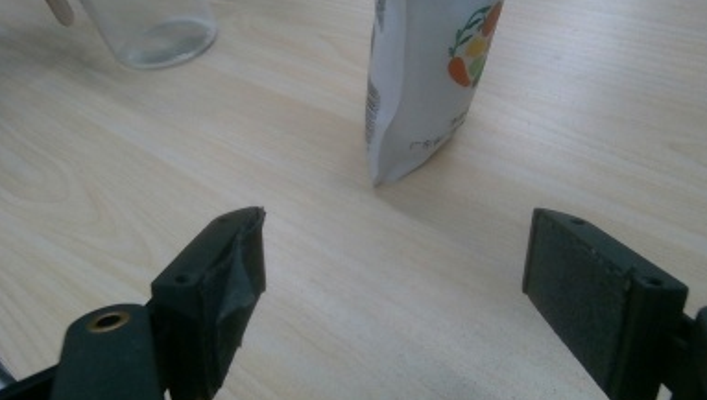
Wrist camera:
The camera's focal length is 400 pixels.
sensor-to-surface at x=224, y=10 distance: 35.2 centimetres
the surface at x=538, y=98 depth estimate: 23.8 centimetres
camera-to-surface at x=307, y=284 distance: 17.3 centimetres
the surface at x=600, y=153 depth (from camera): 20.7 centimetres
